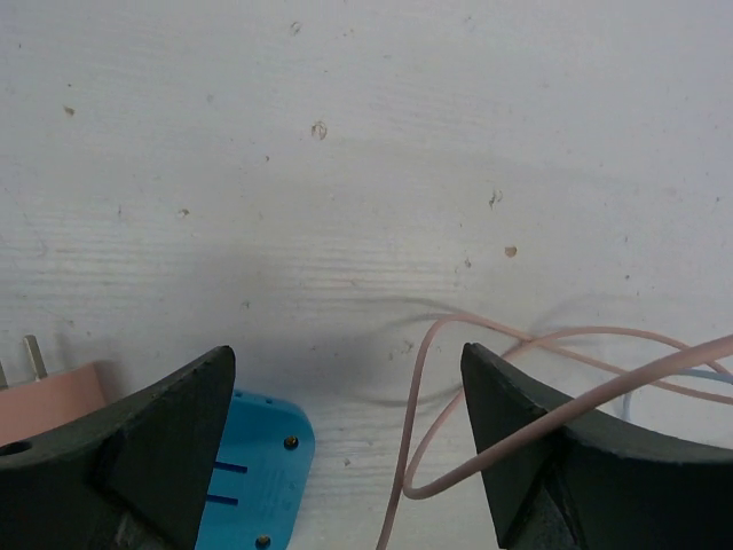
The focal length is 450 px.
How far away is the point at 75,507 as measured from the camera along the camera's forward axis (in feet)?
0.22

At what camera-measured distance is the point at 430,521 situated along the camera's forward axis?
20.5cm

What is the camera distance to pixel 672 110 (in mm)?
246

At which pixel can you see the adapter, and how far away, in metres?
(258,470), 0.172 metres

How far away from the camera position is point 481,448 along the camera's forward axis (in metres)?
0.12

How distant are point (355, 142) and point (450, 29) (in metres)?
0.08

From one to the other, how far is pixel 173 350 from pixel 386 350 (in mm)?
90

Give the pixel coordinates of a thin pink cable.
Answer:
[426, 378]

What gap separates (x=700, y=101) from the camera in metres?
0.25

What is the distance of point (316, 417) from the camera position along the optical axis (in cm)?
19.3

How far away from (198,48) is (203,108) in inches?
0.99

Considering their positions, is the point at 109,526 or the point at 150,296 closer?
the point at 109,526

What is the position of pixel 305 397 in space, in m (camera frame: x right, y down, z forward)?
(-0.030, 0.051, 0.192)

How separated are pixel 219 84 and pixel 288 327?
4.19 inches

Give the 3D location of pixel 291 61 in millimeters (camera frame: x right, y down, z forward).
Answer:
(-36, -95, 194)

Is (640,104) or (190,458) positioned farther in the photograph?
(640,104)

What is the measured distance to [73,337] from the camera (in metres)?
0.17

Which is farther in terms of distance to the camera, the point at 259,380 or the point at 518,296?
the point at 518,296

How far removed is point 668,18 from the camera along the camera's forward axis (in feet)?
0.81
